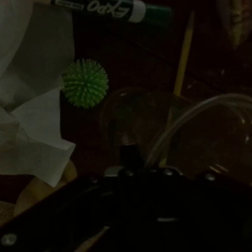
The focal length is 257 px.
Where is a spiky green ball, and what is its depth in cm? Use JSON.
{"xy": [85, 83], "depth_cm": 19.9}
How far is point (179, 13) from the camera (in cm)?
22.4
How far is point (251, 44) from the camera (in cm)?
25.6
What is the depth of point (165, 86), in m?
0.247
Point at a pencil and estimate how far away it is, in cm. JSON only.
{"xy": [183, 56], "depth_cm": 24.1}
